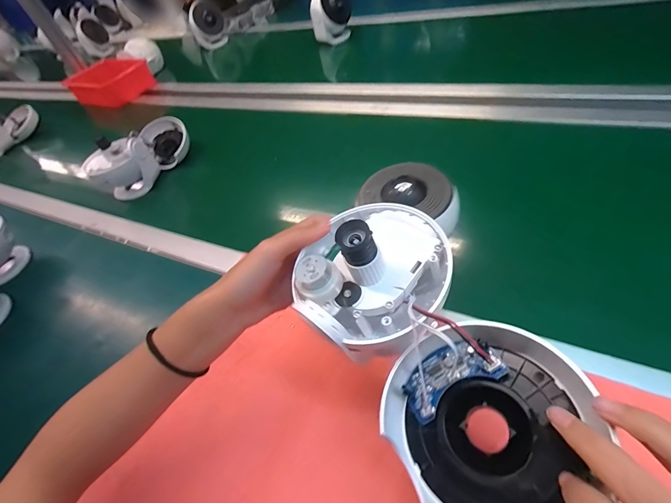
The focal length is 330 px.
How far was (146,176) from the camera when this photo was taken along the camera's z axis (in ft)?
2.212

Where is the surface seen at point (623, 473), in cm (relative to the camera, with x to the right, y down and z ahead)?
(12.6, 9.7, 14.5)

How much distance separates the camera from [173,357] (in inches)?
10.62

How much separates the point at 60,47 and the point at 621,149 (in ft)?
5.779

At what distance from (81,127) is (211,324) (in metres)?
1.169

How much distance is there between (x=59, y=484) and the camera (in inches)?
10.10

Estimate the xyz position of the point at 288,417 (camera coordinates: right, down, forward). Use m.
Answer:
(-0.049, 0.174, 0.348)

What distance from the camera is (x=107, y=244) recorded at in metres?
0.578

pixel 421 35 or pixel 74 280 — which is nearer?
pixel 74 280

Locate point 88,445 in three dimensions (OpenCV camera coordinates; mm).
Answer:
(-197, 154, 263)

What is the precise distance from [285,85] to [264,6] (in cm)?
74.0

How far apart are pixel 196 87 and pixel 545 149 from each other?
3.145 ft

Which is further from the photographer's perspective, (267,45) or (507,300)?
(267,45)

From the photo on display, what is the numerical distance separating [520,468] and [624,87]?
72.5cm

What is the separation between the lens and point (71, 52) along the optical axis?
49.72 inches

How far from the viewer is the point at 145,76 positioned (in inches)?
42.04

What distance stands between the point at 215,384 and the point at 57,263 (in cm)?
45.5

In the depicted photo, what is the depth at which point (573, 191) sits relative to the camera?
57.1 centimetres

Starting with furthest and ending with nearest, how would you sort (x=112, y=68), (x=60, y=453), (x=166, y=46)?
(x=166, y=46) → (x=112, y=68) → (x=60, y=453)

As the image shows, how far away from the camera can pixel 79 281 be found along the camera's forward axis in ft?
1.813

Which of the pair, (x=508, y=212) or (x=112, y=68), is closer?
(x=508, y=212)

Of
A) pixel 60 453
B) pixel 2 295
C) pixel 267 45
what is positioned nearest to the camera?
pixel 60 453

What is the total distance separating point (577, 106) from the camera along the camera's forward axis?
1.898 ft
